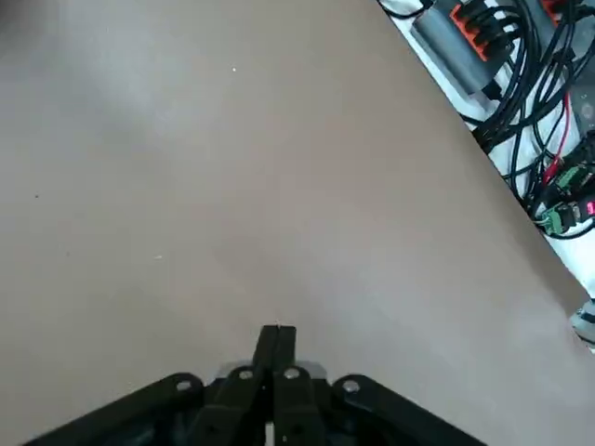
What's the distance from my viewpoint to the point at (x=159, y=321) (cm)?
35.1 centimetres.
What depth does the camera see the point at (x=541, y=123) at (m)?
0.383 metres.
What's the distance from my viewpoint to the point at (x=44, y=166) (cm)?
31.2 centimetres.
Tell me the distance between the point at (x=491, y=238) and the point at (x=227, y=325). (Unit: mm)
304 millimetres.
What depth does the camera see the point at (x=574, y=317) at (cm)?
43.8 centimetres.
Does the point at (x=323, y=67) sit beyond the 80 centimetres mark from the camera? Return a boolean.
False
